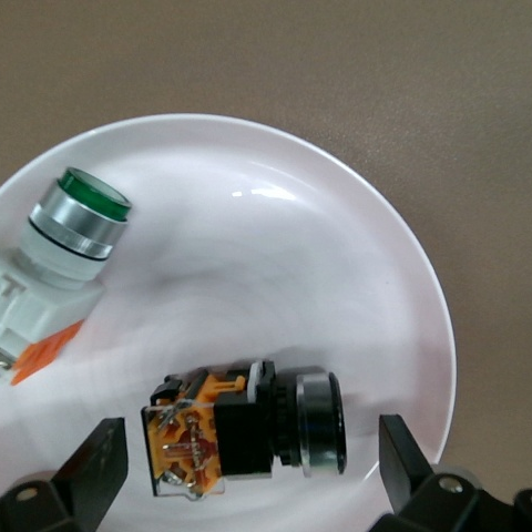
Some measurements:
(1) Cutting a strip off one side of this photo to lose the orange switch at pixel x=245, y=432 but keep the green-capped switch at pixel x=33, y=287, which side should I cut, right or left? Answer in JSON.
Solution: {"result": "right"}
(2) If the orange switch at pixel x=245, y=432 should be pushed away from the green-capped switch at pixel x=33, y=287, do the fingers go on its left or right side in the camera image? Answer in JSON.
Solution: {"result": "left"}
